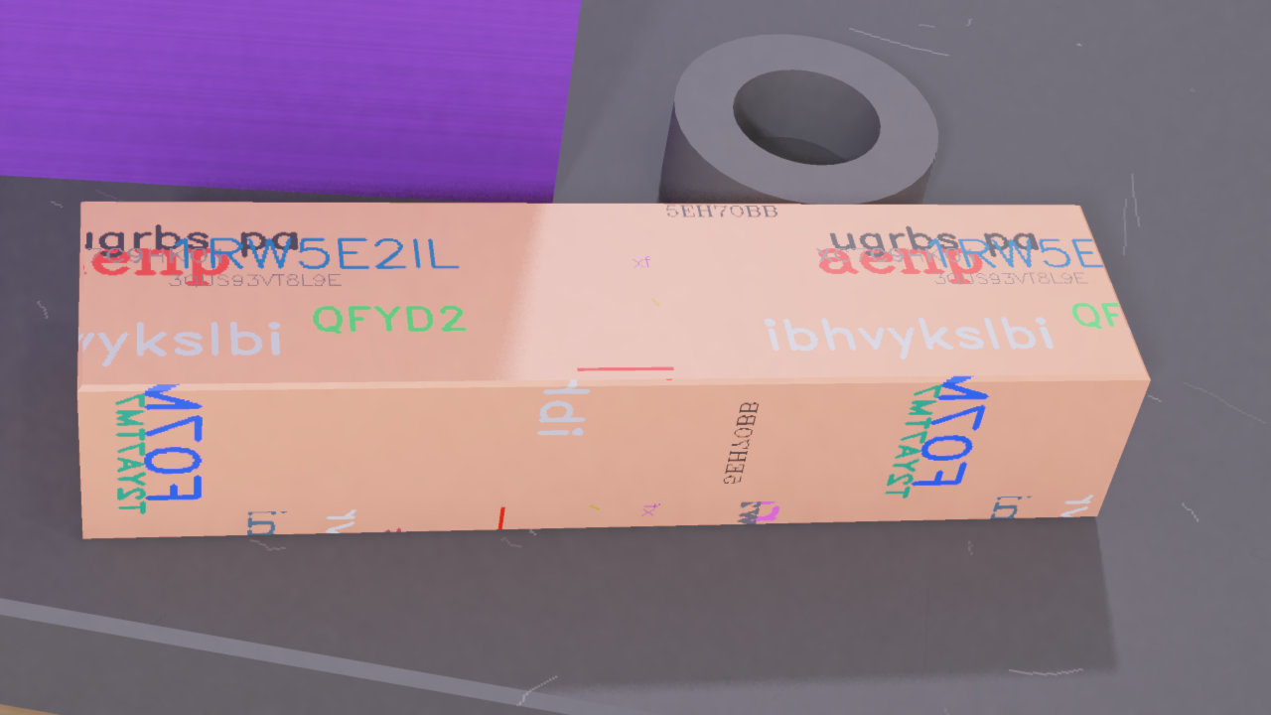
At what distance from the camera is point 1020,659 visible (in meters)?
0.451

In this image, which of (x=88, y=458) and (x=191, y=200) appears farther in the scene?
(x=191, y=200)

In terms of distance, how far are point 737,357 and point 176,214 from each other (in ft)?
0.346

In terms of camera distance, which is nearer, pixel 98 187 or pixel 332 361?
pixel 332 361

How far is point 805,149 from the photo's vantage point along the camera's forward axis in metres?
0.549

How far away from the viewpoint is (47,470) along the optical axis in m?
0.453

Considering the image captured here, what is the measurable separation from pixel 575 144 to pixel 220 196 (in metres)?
0.079

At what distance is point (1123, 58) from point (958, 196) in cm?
7.3

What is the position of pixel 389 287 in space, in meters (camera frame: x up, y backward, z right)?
(0.013, -0.443, -0.044)

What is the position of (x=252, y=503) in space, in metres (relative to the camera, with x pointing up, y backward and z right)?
(-0.026, -0.442, -0.068)

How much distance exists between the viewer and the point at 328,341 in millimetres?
431

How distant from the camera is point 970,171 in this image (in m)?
0.551

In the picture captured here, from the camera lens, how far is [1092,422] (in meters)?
0.459

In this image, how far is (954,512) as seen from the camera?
47.2 cm

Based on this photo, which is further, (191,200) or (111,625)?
(191,200)

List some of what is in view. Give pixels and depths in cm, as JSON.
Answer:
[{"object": "box", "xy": [592, 365], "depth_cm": 43.5}]

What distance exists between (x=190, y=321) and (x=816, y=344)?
112 millimetres

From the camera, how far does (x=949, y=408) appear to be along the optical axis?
450mm
